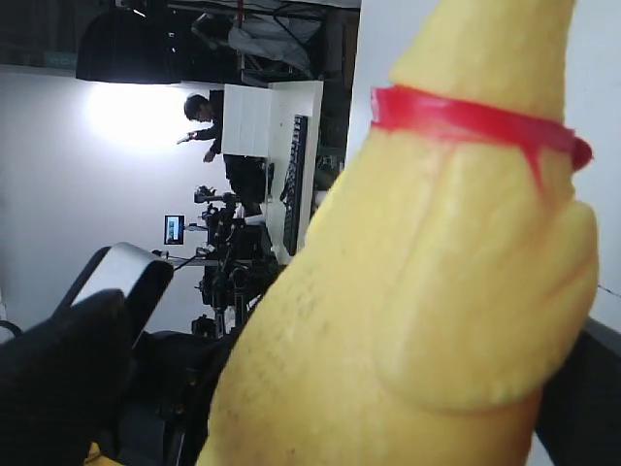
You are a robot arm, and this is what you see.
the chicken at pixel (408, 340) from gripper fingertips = 0.047 m
